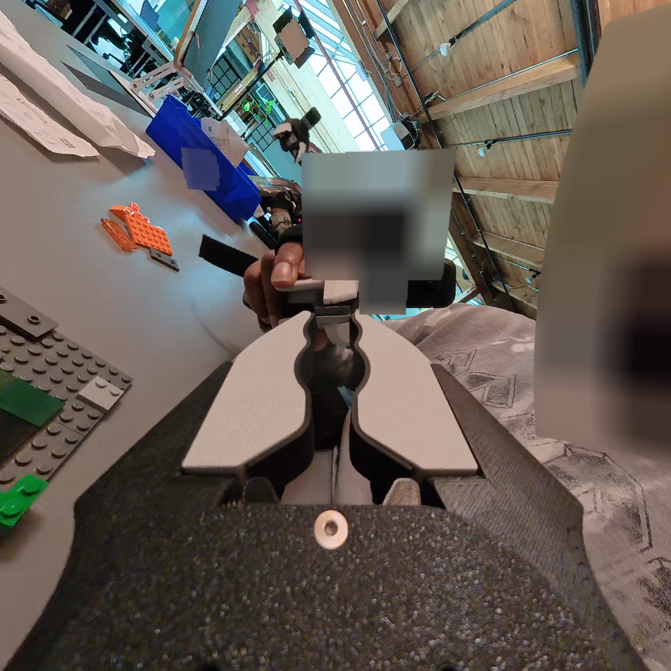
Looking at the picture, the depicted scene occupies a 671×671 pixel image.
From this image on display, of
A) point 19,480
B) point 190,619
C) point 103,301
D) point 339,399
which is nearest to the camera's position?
point 190,619

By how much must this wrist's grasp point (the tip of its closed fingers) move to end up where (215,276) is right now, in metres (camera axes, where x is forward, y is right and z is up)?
(0.259, -0.170, 0.075)

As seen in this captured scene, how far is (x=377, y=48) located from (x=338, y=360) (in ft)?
17.724

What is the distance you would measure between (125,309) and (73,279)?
0.036 metres

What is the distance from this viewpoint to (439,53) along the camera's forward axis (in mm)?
3541

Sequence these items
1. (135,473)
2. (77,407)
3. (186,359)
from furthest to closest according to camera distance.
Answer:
(186,359) > (77,407) > (135,473)

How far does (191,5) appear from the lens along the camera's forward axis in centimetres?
404.7

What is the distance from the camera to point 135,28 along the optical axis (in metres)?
2.757

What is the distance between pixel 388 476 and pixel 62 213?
1.043ft

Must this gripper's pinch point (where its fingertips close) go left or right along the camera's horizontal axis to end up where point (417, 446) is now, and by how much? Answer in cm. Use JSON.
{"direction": "right", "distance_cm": 2.1}

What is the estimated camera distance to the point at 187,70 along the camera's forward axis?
2.619ft

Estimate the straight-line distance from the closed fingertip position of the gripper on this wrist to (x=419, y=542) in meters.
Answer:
0.107

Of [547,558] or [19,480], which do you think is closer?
[547,558]

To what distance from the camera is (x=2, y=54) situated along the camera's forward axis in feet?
0.955

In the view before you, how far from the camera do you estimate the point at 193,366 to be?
0.241 metres

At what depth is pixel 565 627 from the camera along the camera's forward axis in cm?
4.0

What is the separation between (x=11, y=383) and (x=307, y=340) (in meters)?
0.137

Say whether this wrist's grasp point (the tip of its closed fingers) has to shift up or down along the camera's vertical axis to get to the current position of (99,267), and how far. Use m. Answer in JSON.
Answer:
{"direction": "up", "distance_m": 0.045}

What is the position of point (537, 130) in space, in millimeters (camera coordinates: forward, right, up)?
(3134, 2247, 2278)

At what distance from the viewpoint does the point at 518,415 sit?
0.827 feet

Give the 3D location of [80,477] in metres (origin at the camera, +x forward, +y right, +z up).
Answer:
(0.129, -0.117, -0.065)

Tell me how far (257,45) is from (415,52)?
9.923ft

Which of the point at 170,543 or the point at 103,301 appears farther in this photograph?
the point at 103,301

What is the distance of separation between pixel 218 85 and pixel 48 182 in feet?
21.765

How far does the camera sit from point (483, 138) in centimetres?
387.0

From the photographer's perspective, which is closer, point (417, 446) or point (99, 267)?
point (417, 446)

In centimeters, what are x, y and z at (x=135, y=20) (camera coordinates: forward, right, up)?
(249.6, -177.4, 279.4)
